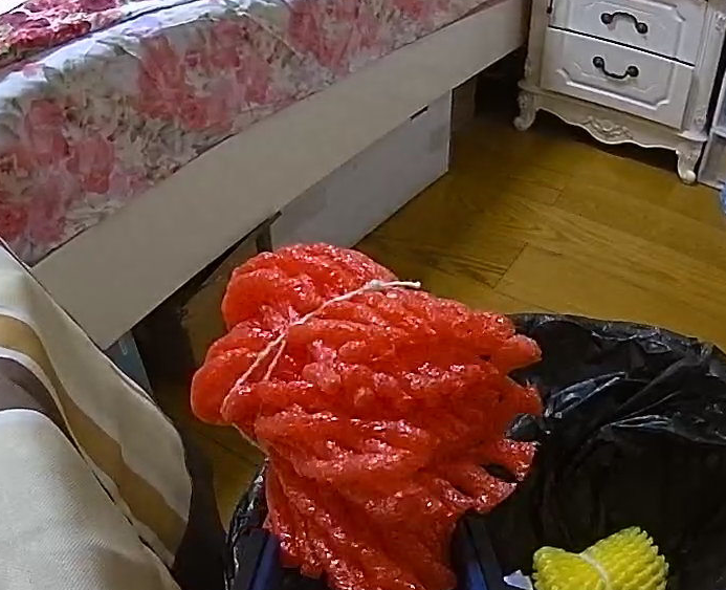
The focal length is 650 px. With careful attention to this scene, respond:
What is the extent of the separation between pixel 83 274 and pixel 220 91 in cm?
28.7

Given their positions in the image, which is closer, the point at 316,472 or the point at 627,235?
the point at 316,472

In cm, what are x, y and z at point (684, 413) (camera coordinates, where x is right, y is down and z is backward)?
(15.9, 5.4, -28.5)

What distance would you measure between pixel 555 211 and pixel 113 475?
1319 millimetres

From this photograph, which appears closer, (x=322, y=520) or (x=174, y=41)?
(x=322, y=520)

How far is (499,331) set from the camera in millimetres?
106

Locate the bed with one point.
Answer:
(189, 30)

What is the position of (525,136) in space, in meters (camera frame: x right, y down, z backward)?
(0.453, -0.455, -1.743)

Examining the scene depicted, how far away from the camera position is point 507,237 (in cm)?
136.1

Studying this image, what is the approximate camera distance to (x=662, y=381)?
0.287 m

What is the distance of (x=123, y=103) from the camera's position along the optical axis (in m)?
0.656

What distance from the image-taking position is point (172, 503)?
1.148 feet

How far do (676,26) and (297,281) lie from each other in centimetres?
163.4

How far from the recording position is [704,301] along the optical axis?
1.195 metres

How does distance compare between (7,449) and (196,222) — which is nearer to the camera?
(7,449)

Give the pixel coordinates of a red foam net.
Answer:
(367, 417)

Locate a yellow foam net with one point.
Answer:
[602,575]

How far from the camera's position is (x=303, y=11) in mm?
861

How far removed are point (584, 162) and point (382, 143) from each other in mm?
669

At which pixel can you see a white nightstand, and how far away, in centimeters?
(628, 50), 147.5 centimeters

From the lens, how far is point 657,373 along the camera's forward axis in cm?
29.2
